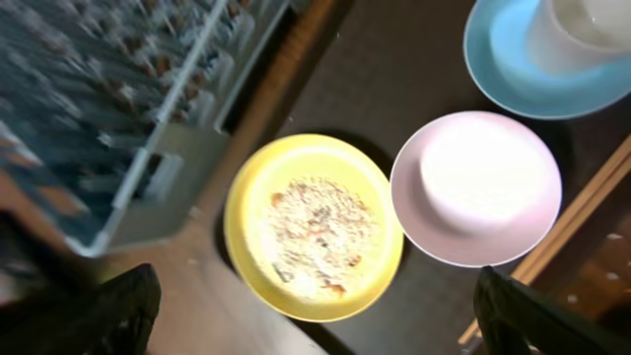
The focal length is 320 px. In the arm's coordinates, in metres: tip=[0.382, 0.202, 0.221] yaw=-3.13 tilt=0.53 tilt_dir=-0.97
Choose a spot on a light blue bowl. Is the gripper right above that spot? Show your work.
Light blue bowl: pixel (544, 97)
Spot straight below the gripper: (386, 214)
Gap right in the picture ≈ 0.126 m
Gap up in the picture ≈ 0.101 m
Picture right, in the arm's axes = (cos(yaw), sin(yaw)) = (cos(-3.13), sin(-3.13)) = (-1.000, -0.012)
Picture up, in the arm's axes = (-sin(yaw), cos(yaw)) = (0.012, -1.000)
Move = gap right × picture right + gap up × picture up = 0.126 × (-1.000, -0.012) + 0.101 × (0.012, -1.000) = (-0.125, -0.103) m
New position = tip + move = (0.382, 0.202) + (-0.125, -0.103) = (0.257, 0.099) m
Distance to move = √((-0.125)² + (-0.103)²) = 0.162 m
Lined up (within 0.02 m)? 0.162 ≥ 0.02, so no
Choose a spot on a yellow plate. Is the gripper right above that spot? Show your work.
Yellow plate: pixel (303, 154)
Spot straight below the gripper: (386, 214)
Gap right in the picture ≈ -0.084 m
Gap up in the picture ≈ 0.059 m
Picture right, in the arm's axes = (cos(yaw), sin(yaw)) = (cos(-3.13), sin(-3.13)) = (-1.000, -0.012)
Picture up, in the arm's axes = (-sin(yaw), cos(yaw)) = (0.012, -1.000)
Move = gap right × picture right + gap up × picture up = -0.084 × (-1.000, -0.012) + 0.059 × (0.012, -1.000) = (0.085, -0.058) m
New position = tip + move = (0.382, 0.202) + (0.085, -0.058) = (0.467, 0.144) m
Distance to move = √(0.085² + (-0.058)²) = 0.103 m
Lined up (within 0.02 m)? 0.103 ≥ 0.02, so no
